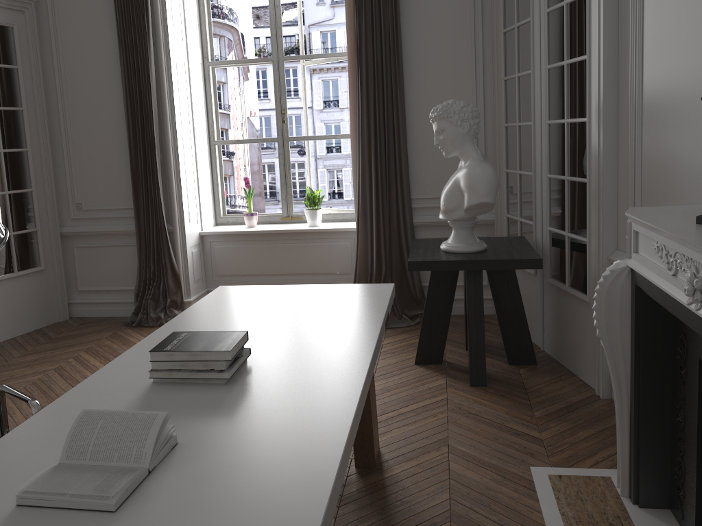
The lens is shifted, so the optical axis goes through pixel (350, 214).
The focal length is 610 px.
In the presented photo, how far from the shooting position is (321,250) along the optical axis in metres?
5.41

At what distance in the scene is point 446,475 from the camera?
2.62 m

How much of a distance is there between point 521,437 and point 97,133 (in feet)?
13.7

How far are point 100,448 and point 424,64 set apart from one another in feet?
12.9

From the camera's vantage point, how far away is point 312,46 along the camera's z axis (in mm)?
8352

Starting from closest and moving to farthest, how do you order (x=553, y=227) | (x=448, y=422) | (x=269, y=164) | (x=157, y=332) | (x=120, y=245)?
(x=157, y=332)
(x=448, y=422)
(x=553, y=227)
(x=120, y=245)
(x=269, y=164)

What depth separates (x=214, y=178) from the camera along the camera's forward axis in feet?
19.0

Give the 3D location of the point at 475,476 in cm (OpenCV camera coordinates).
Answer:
(54, 113, 261)

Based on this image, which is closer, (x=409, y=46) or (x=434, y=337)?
(x=434, y=337)

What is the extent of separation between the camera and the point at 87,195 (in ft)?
17.3

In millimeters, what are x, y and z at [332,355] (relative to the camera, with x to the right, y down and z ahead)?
(-63, 476, 2032)

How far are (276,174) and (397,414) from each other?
18.9 feet

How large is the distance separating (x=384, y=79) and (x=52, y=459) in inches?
147

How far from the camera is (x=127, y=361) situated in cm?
207

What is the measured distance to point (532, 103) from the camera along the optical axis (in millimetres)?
3930

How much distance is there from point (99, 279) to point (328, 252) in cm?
203

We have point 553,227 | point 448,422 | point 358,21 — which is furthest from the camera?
point 358,21

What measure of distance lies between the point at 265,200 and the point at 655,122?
252 inches

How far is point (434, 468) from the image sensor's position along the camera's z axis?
2681 millimetres

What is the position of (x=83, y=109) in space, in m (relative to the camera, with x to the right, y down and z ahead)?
(-2.29, -0.90, 5.19)

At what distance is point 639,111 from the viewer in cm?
290

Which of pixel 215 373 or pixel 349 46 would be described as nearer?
pixel 215 373

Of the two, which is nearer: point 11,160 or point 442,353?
point 442,353
